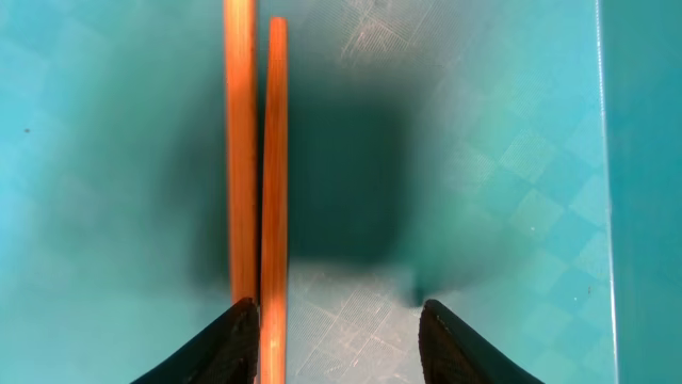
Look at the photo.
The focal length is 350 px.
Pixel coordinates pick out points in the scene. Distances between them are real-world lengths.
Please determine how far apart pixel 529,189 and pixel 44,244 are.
Approximately 5.7 inches
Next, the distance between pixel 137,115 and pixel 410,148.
Approximately 3.0 inches
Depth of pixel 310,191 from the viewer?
Approximately 3.9 inches
